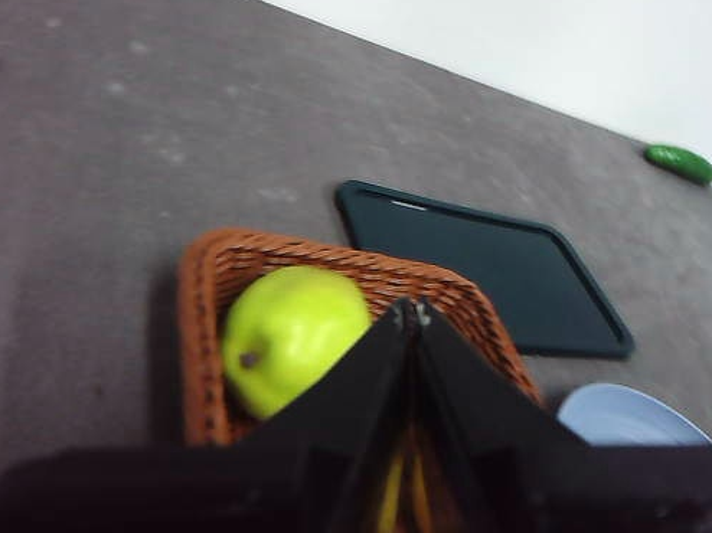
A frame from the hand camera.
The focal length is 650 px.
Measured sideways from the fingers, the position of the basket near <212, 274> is 0.094 m left.
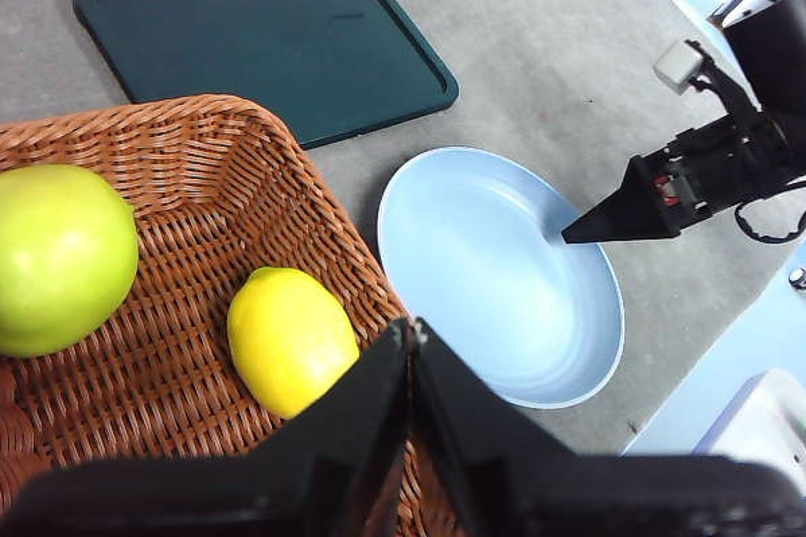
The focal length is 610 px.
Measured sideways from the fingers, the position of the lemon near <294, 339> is 0.052 m left.
